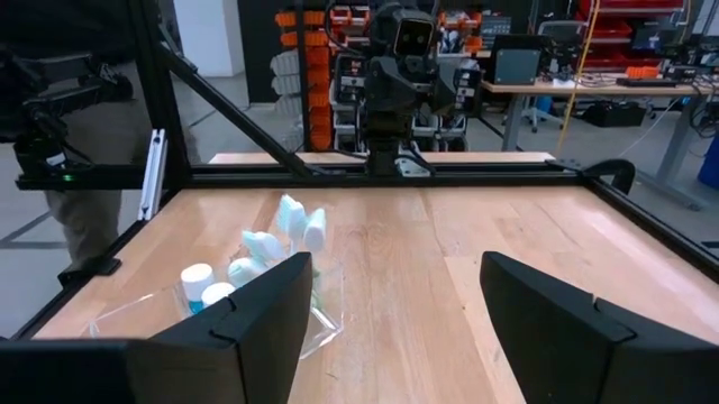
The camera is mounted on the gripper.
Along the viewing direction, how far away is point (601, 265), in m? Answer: 0.436 meters
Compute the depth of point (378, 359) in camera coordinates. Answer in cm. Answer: 31.5 centimeters
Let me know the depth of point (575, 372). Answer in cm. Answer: 6.4 centimeters
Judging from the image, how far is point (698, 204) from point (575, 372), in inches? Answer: 123.1 inches
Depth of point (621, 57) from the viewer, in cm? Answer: 439.9 centimeters
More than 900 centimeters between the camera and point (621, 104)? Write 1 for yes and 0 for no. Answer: 0
